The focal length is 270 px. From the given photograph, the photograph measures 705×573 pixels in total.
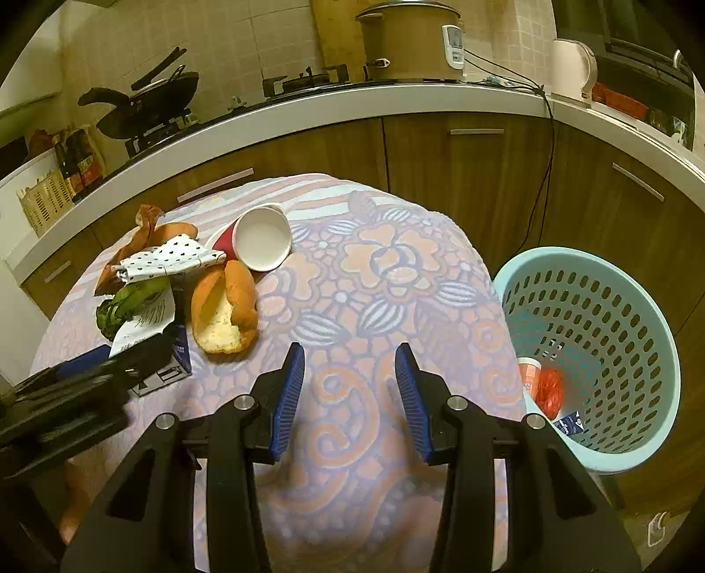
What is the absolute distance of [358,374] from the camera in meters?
0.15

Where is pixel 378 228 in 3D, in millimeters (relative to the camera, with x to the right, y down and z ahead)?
(24, -53, 244)

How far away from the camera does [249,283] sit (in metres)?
0.17

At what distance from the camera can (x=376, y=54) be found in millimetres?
485

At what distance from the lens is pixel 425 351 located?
15.4 centimetres

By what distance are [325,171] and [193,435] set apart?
446mm

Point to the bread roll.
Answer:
(225, 308)

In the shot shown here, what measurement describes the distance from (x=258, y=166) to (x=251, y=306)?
32.8 centimetres

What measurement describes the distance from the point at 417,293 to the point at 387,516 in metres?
0.14

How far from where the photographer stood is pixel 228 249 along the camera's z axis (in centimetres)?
19.2

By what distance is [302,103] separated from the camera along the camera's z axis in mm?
339

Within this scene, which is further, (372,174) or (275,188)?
(372,174)

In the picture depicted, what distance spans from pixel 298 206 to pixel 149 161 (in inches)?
11.72

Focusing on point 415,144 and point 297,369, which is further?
point 415,144

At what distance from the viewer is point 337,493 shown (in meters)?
0.10

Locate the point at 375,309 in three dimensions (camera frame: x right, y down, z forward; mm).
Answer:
(16, 15, 180)

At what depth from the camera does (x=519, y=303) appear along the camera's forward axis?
0.30m

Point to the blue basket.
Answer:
[617, 308]

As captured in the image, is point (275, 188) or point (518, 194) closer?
point (275, 188)
